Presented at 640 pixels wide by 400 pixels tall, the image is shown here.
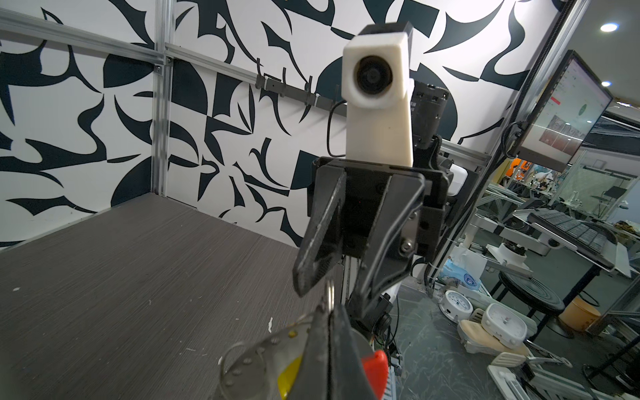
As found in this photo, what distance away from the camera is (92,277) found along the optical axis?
46.4 cm

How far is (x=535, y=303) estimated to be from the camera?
125.4 centimetres

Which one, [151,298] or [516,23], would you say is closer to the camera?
[151,298]

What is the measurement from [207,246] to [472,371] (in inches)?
29.26

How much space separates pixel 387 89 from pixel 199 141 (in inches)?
31.92

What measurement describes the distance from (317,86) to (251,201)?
0.43 meters

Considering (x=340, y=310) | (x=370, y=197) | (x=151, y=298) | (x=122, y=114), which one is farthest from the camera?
(x=122, y=114)

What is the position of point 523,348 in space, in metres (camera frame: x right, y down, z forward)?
(0.506, 0.385, 0.581)

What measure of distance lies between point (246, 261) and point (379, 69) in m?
0.63

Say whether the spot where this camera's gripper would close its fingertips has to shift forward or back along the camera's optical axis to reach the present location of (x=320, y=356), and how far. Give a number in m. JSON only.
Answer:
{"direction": "back", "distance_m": 0.027}

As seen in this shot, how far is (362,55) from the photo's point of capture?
4.43 inches

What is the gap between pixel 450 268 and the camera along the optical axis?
82.3 cm

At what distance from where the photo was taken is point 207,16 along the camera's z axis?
2.139 feet

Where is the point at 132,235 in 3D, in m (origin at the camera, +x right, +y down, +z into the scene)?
(-0.519, 0.109, 0.591)

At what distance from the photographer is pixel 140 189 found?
770 millimetres

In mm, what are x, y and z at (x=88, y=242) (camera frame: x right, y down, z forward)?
(-572, 116, 533)

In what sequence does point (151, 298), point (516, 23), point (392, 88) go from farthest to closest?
1. point (516, 23)
2. point (151, 298)
3. point (392, 88)

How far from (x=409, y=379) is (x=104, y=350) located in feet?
1.85

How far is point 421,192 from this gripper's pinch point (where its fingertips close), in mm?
86

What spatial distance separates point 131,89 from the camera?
638 mm

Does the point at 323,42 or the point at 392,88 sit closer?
the point at 392,88

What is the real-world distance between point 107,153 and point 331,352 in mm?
851

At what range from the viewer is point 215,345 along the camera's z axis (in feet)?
1.39

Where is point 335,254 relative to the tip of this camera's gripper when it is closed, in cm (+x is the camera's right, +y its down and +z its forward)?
(0.6, -0.9, 6.5)

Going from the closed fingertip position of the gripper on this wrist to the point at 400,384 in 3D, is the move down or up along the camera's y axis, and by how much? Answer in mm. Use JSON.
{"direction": "down", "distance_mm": 321}

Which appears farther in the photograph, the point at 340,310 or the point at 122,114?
the point at 122,114

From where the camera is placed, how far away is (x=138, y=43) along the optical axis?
2.025 feet
